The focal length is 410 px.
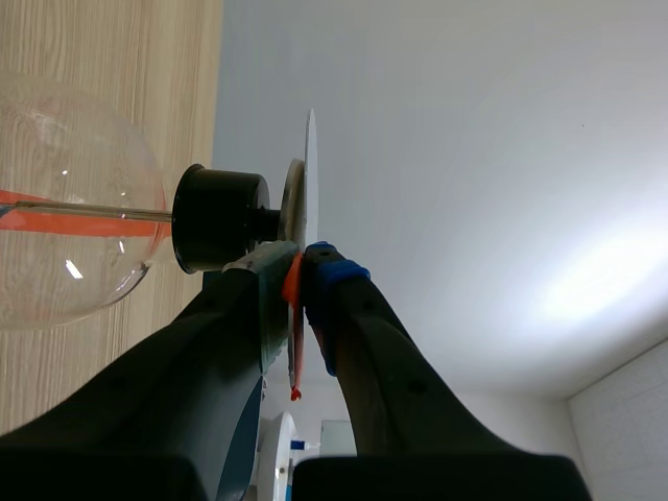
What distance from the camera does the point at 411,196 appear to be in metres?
1.333

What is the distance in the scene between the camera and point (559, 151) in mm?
1169

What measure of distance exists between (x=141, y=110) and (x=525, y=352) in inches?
87.06

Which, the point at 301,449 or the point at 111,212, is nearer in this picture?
the point at 111,212

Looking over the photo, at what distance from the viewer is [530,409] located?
2550mm

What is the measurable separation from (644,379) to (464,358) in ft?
2.841

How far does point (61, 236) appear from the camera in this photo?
0.123m

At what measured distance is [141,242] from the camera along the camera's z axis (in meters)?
0.142

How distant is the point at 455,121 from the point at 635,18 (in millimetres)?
436

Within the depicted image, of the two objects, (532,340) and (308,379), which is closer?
(532,340)

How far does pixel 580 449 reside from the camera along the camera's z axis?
7.883 feet

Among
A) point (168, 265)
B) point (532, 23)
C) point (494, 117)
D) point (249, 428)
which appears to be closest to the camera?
point (168, 265)

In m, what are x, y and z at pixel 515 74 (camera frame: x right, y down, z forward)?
(0.433, -0.429, 1.004)

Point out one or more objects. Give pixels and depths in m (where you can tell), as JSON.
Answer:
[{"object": "metal cap", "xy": [293, 205]}, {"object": "black stopper", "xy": [219, 220], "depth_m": 0.130}]

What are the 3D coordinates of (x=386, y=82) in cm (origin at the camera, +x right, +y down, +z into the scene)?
(11.7, -42.0, 103.8)

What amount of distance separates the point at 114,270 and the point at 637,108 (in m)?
1.302

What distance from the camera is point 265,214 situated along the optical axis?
0.447 ft

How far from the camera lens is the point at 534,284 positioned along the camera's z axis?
5.455 ft
